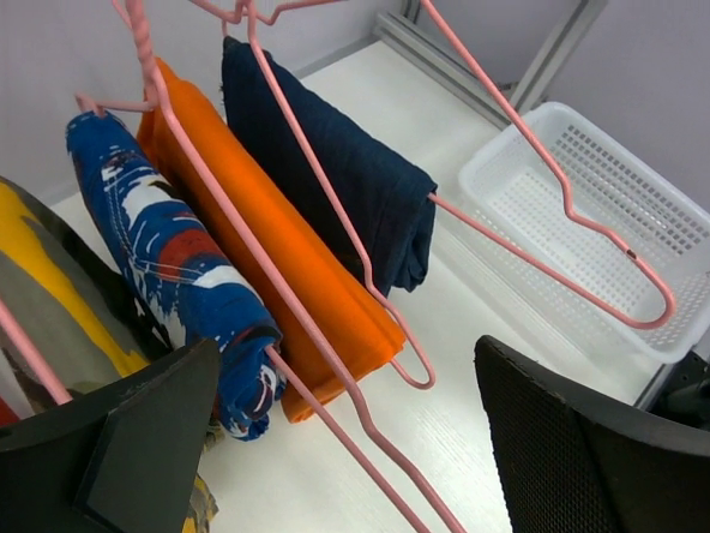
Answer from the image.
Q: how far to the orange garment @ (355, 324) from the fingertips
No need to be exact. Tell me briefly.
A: My estimate: 15 cm.
